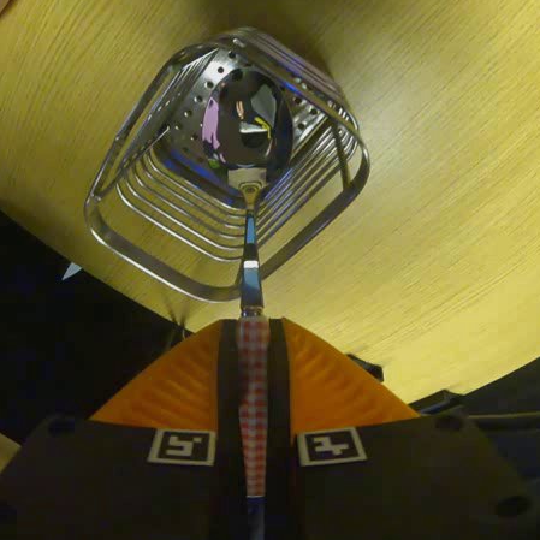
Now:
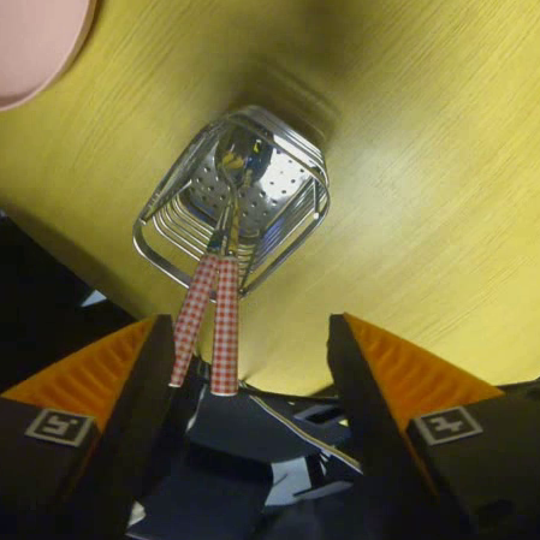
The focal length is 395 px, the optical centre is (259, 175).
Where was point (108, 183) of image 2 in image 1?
[68, 137]
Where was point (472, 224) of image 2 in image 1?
[513, 182]
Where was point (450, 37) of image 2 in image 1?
out of view
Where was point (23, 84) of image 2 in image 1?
out of view
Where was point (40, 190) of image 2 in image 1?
out of view
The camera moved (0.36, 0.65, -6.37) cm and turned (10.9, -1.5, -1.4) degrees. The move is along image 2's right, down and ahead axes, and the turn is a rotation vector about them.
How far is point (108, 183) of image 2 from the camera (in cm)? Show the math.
In image 1: (68, 137)
Lens distortion: too large to triangulate
Depth by eye ~ 30.3 cm
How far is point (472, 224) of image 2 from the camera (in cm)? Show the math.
In image 1: (513, 182)
Lens distortion: too large to triangulate
Depth by eye ~ 26.8 cm
